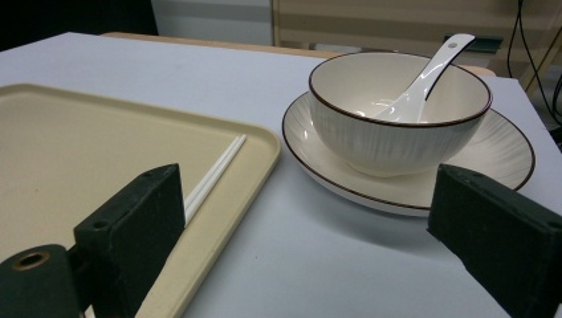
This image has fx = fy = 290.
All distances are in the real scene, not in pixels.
| the spot at (188, 264) / the spot at (522, 206) distance | 6.1 inches |
| camera depth of the spot at (159, 106) | 11.7 inches |
| the spot at (382, 293)–the spot at (159, 106) distance | 10.3 inches |
